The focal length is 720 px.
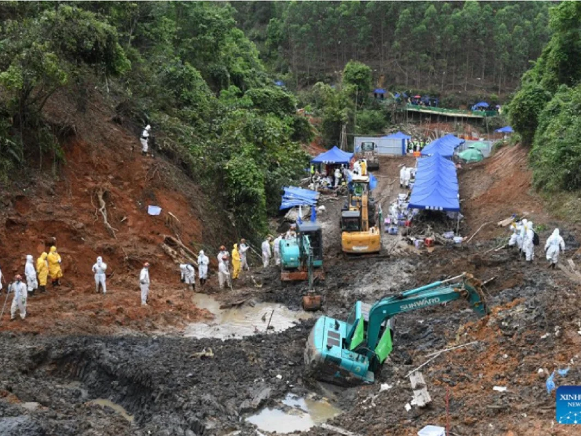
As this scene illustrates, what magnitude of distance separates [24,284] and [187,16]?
26769mm

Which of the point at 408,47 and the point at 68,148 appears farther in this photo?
the point at 408,47

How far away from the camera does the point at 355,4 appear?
78.0 m

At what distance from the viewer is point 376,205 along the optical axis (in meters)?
32.7

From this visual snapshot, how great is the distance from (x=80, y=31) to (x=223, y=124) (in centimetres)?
926

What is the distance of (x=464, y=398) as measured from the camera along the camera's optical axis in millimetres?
12810

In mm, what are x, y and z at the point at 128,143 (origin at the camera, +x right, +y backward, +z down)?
(-6034, -26577, -2784)

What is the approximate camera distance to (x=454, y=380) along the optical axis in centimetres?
1378

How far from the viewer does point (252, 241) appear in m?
28.5

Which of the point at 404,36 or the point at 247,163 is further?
the point at 404,36

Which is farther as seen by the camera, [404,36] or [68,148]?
[404,36]

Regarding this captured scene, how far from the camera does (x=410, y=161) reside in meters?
47.2

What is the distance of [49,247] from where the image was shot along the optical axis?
21.5 m

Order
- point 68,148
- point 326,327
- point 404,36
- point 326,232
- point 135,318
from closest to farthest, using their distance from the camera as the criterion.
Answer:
point 326,327
point 135,318
point 68,148
point 326,232
point 404,36

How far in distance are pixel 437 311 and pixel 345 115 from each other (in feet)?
120

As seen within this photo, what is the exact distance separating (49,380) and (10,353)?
3.79 ft

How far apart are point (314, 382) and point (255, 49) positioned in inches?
1954

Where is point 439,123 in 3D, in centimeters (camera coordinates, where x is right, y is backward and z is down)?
(1507, -7244, -956)

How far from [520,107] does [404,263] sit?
663 inches

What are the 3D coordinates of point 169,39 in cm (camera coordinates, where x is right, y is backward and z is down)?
(-657, -3887, -969)

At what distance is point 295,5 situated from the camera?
78.8 metres

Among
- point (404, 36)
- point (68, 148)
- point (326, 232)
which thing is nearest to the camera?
point (68, 148)

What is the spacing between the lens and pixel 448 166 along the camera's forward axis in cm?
3673
